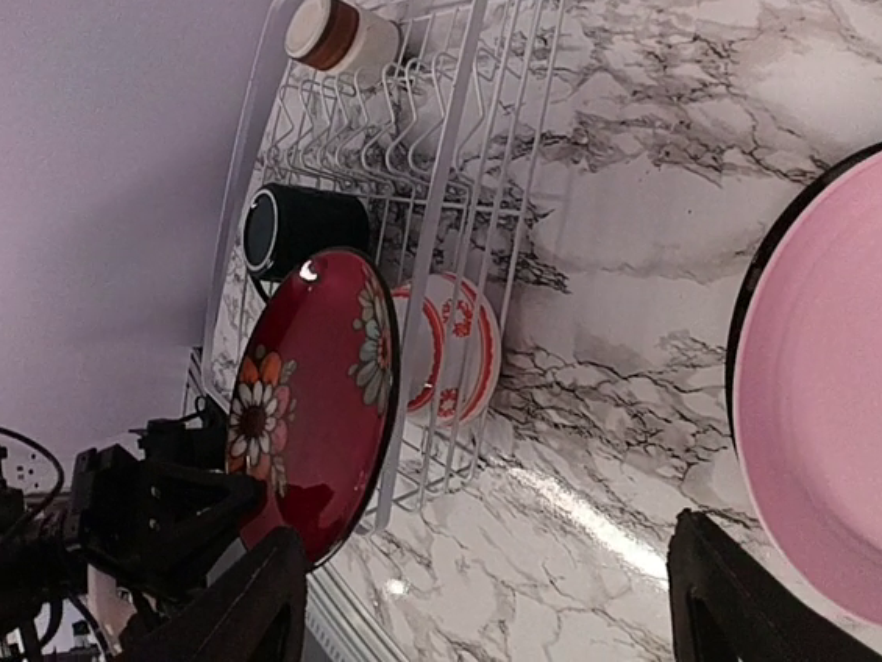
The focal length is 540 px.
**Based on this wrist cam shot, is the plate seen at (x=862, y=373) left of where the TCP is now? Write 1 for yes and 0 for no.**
0

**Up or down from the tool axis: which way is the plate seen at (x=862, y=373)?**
down

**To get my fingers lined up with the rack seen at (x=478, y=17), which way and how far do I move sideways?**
0.1 cm to the left

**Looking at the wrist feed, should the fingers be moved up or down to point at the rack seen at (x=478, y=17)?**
up

